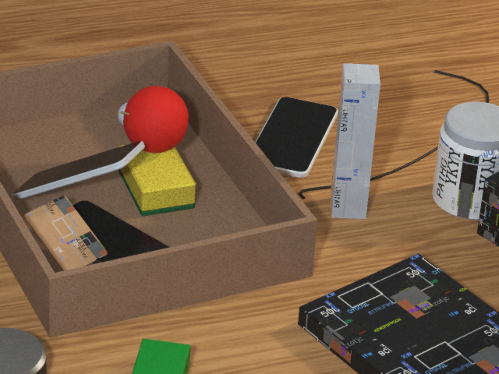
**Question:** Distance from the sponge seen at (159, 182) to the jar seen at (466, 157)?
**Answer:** About 0.3 m.

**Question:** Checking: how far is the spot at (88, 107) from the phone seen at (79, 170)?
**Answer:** About 0.2 m.

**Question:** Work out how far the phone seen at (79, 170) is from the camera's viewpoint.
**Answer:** About 2.1 m.

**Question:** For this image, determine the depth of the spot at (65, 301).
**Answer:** About 2.0 m.

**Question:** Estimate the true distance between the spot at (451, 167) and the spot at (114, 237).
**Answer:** About 0.4 m.

